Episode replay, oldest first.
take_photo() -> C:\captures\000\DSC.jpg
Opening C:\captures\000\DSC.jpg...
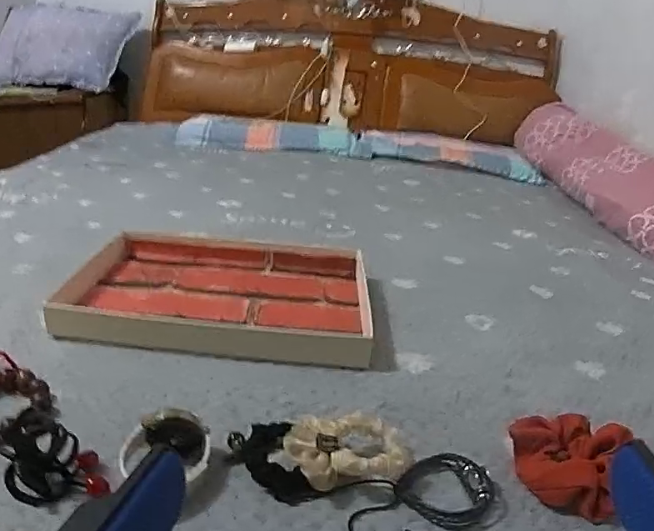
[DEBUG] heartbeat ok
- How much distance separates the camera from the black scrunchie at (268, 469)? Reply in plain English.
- I'd estimate 320 mm.
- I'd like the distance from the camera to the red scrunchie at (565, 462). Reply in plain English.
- That's 303 mm.
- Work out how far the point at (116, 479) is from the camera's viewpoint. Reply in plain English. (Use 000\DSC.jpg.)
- It's 307 mm away.
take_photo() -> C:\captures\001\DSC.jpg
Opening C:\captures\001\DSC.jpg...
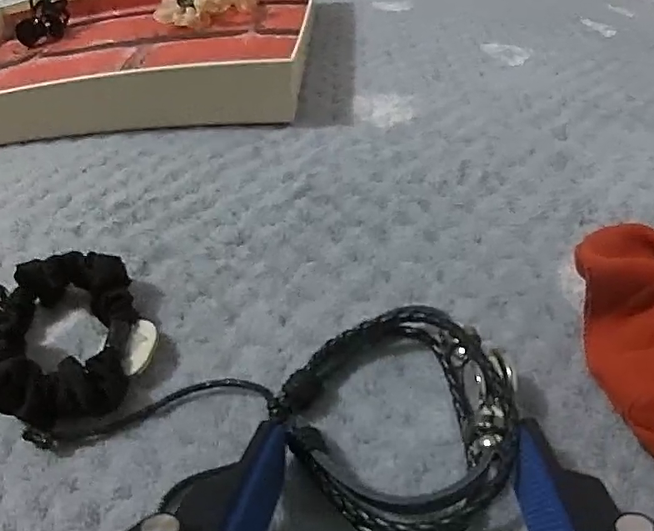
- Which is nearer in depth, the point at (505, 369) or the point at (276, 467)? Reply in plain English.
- The point at (276, 467) is nearer.
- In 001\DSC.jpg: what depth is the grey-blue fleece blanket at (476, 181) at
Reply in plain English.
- Approximately 214 mm.
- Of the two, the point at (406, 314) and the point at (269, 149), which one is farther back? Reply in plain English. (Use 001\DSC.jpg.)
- That would be the point at (269, 149).
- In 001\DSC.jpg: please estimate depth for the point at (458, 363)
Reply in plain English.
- It's about 139 mm away.
